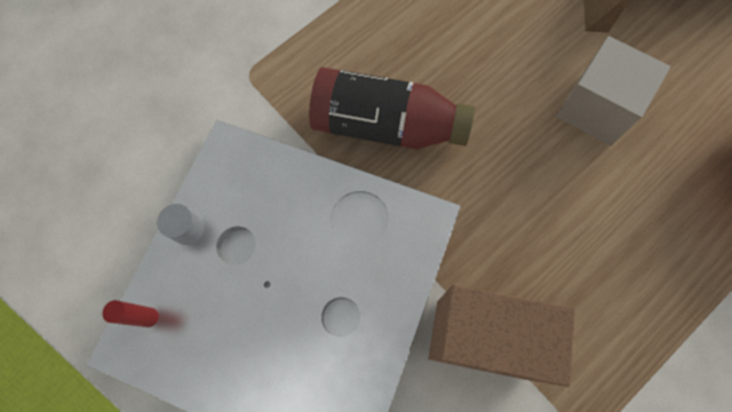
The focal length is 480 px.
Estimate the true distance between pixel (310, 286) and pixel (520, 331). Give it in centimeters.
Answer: around 15 cm
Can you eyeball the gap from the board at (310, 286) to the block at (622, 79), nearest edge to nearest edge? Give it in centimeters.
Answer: around 11 cm
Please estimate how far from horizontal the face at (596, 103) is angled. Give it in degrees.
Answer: around 90 deg
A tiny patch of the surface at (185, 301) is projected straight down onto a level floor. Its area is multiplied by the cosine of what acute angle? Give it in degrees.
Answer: around 0 deg
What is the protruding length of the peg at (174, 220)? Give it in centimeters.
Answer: around 2 cm
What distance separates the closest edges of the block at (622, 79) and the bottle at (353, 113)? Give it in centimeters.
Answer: around 7 cm
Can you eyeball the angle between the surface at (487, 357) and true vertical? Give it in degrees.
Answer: around 90 deg
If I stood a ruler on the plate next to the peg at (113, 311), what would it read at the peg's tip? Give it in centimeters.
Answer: around 5 cm
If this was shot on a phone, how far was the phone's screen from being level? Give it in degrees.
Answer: around 18 deg
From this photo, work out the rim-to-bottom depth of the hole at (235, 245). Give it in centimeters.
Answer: around 1 cm
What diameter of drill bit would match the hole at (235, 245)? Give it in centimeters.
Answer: around 3 cm
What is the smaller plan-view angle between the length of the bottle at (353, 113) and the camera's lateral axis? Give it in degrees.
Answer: around 13 deg
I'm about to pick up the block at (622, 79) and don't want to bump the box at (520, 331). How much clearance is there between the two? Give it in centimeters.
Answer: around 15 cm
